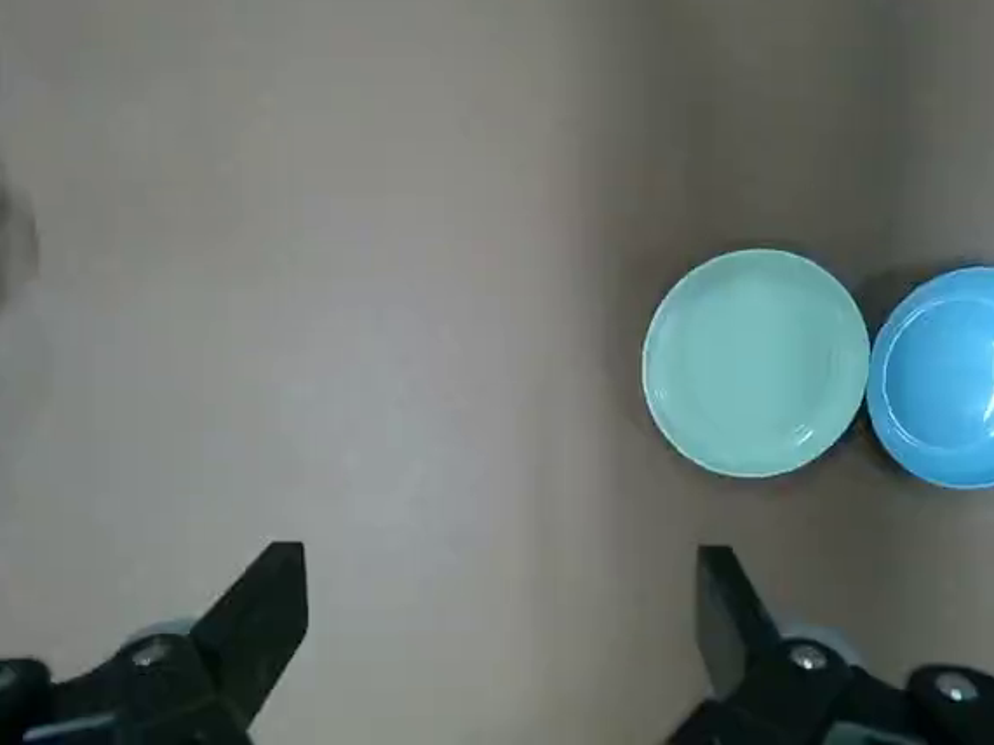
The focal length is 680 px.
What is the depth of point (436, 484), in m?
0.612
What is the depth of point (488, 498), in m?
0.615
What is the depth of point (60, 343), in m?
0.591
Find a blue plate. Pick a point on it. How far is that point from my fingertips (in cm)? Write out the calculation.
Where the fingertips would meet: pixel (505, 556), depth: about 15.6 cm
Blue plate: pixel (977, 361), depth: about 60.7 cm
Ahead = object depth - fingertip depth = 60.7 - 15.6 = 45.1 cm
Right of the fingertips: about 40.4 cm
Down from the fingertips: about -2.9 cm
Total distance = sqrt(ahead^2 + right^2 + down^2) = sqrt(45.1^2 + 40.4^2 + (-2.9)^2) = 60.6 cm
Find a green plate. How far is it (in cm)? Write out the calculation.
Pixel: (756, 352)
Edges: (673, 445), (836, 283)
Apparent size = sqrt((836 - 673)^2 + (445 - 283)^2) = 230 px
True size: about 19.9 cm
Depth = focal length * true size / apparent size = 680 * 19.9 / 230 = 58.8 cm
